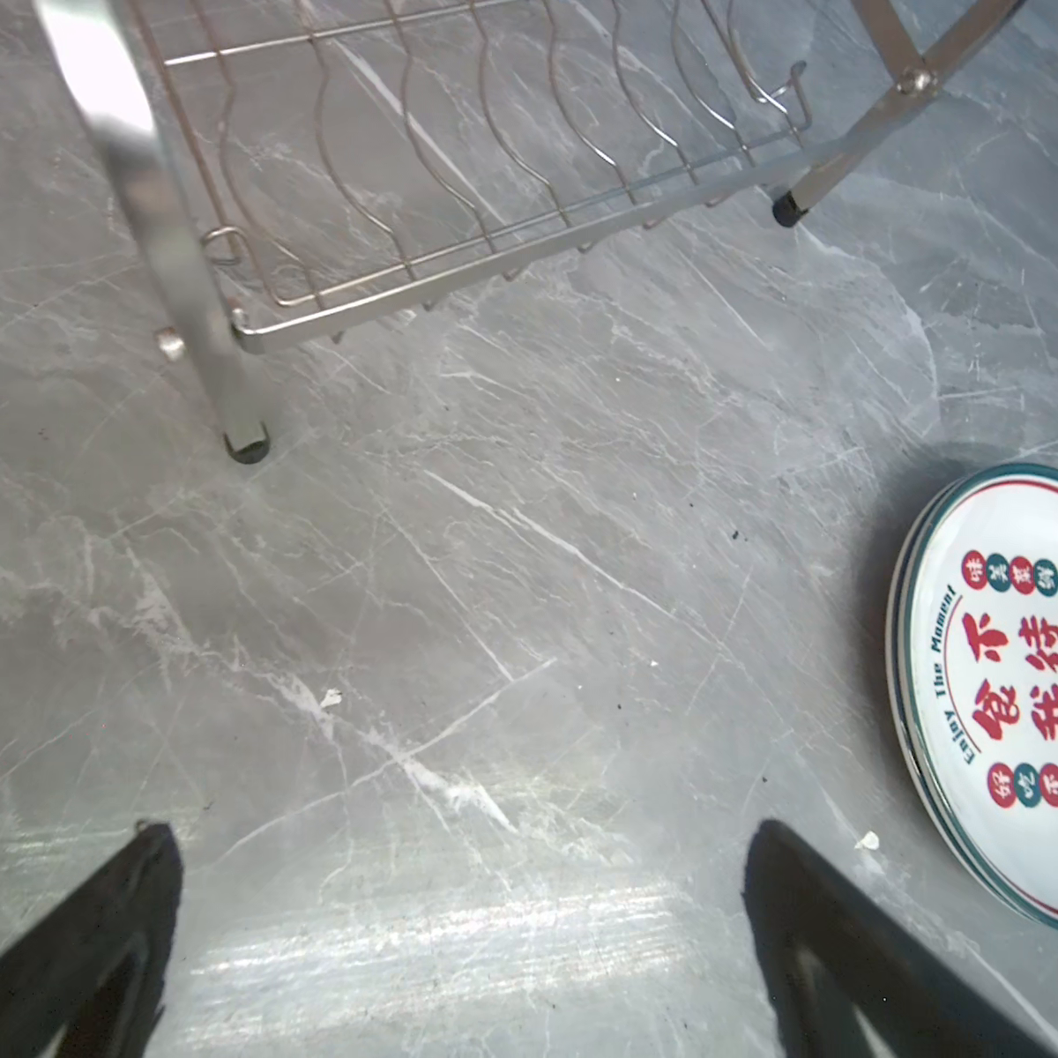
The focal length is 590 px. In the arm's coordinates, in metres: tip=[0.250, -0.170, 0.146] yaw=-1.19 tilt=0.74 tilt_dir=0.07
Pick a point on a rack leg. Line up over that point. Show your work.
Rack leg: at (920, 75)
Spot straight below the gripper: (363, 754)
Error right in the picture: about 0.209 m
Error up in the picture: about 0.250 m
Picture right, in the arm's axes = (cos(yaw), sin(yaw)) = (cos(-1.19), sin(-1.19)) = (0.372, -0.928)
Picture up, in the arm's axes = (-sin(yaw), cos(yaw)) = (0.928, 0.372)
Move = error right * picture right + error up * picture up = 0.209 * (0.372, -0.928) + 0.250 * (0.928, 0.372) = (0.310, -0.101) m
Goal = tip + move = (0.250, -0.170) + (0.310, -0.101) = (0.560, -0.271) m
Length of the move = sqrt(0.310^2 + (-0.101)^2) = 0.326 m
Lined up already (within 0.02 m)? 0.326 >= 0.02, so no
